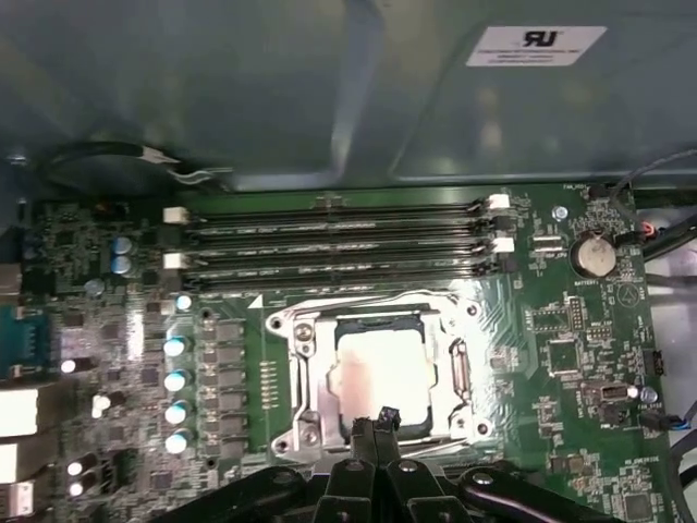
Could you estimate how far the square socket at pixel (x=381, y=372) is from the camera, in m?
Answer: around 0.197 m
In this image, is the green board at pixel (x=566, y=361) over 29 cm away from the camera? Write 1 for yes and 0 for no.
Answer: 0
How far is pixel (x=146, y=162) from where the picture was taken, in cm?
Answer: around 16.9 cm
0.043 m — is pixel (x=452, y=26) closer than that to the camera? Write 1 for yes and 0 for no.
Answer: 0
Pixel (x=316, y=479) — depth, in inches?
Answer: around 4.2 in
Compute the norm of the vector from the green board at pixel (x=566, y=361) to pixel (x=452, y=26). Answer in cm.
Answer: around 17.6 cm
